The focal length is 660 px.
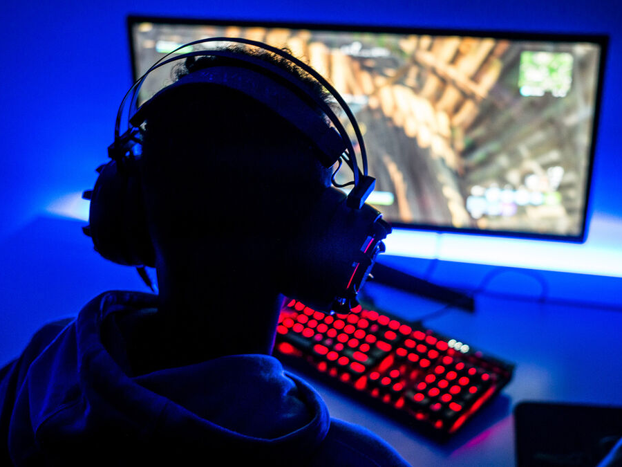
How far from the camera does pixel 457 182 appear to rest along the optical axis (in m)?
1.26

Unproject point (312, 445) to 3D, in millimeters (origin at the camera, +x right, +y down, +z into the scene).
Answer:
(1, 188, 590)

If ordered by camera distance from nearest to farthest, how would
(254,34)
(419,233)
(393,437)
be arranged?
(393,437)
(254,34)
(419,233)

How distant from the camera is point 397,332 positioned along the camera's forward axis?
1.09 m

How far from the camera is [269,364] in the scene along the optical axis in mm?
620

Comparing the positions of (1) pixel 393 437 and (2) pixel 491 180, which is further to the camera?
(2) pixel 491 180

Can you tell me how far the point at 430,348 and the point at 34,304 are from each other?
2.35 feet

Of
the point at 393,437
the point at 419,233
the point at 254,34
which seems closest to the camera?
the point at 393,437

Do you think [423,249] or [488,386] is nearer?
[488,386]

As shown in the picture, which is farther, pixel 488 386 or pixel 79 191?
pixel 79 191

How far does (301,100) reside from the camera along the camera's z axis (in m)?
0.59

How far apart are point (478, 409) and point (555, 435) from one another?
107 mm

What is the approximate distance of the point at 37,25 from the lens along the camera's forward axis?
1477mm

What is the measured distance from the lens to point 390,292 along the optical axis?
1271 millimetres

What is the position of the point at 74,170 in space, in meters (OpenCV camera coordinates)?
(-0.57, -0.15, 1.61)

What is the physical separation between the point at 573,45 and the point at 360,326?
60cm

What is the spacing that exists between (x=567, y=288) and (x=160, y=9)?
39.8 inches

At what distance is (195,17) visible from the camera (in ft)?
4.02

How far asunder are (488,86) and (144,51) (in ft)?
2.15

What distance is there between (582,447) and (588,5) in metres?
0.81

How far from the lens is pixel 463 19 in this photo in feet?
4.24

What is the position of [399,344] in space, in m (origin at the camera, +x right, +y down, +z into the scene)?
(0.14, 0.18, 1.06)

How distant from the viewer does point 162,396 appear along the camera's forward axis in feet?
1.84
